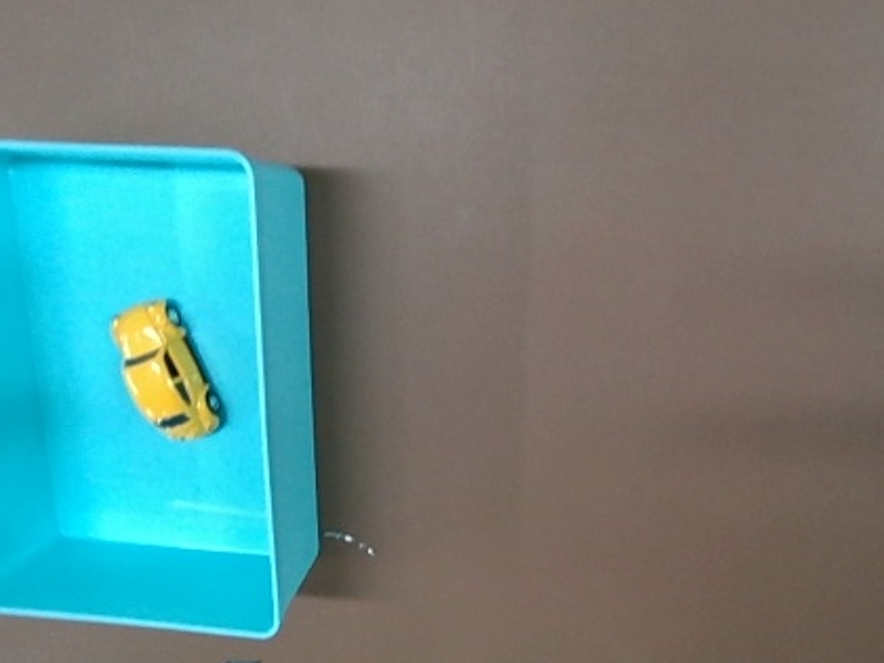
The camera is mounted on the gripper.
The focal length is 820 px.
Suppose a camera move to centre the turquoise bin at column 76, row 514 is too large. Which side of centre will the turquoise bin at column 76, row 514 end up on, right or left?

Right.

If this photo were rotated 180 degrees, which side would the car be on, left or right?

Right.

